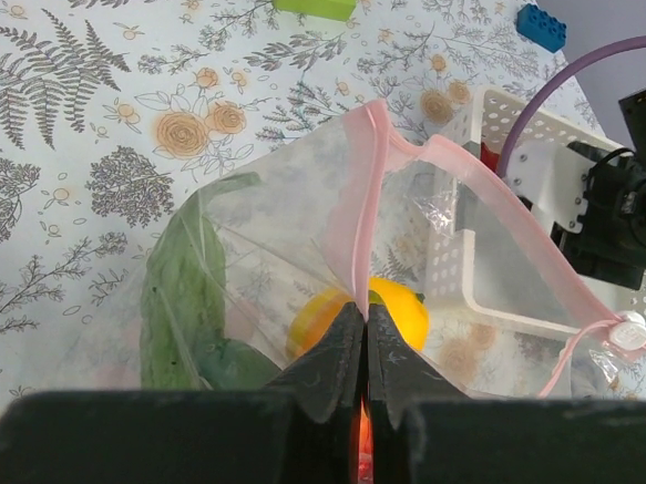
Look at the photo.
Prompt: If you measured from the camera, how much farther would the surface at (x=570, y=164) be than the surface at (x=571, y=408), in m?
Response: 0.333

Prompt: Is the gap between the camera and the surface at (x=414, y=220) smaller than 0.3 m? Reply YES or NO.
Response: NO

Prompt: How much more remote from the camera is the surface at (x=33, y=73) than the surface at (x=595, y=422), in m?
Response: 0.340

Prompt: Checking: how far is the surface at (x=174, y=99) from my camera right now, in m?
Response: 0.403

